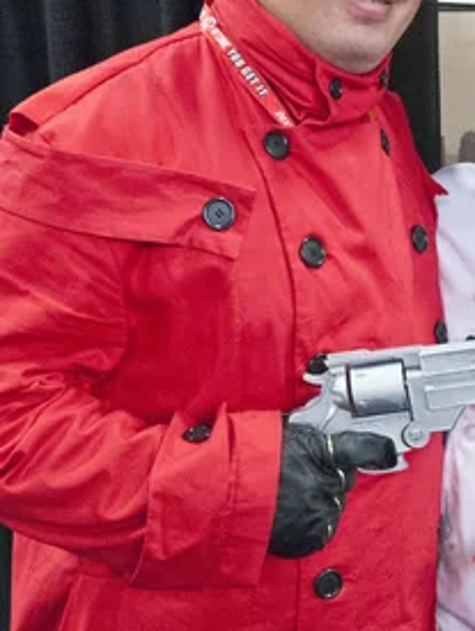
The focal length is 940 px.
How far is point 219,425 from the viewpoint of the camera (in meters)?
0.85

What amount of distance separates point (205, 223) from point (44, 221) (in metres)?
0.14

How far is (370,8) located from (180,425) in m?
0.44

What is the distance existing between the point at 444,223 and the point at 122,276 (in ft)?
1.41

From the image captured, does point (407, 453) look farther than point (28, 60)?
No

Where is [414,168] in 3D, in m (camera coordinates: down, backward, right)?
(-0.18, -1.14, 0.22)

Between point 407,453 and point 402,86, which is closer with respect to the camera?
point 407,453

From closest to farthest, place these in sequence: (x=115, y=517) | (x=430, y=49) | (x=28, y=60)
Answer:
1. (x=115, y=517)
2. (x=430, y=49)
3. (x=28, y=60)

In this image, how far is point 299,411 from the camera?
870mm

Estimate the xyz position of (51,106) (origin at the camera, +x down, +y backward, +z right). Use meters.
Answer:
(-0.20, -0.93, -0.18)

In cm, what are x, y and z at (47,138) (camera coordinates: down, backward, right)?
(-16, -90, -17)

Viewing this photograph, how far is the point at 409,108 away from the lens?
4.73 ft

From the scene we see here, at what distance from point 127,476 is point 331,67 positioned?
442 millimetres

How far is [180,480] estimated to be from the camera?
82cm

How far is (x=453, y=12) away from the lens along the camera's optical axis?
147cm

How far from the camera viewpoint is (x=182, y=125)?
93 cm

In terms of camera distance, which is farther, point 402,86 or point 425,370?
point 402,86

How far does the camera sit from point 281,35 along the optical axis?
3.04ft

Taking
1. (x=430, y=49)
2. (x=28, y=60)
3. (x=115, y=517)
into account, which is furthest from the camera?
(x=28, y=60)

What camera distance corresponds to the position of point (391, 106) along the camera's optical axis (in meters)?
1.17

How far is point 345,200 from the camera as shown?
946mm

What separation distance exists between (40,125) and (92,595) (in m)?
0.47

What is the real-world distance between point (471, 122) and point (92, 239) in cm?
87
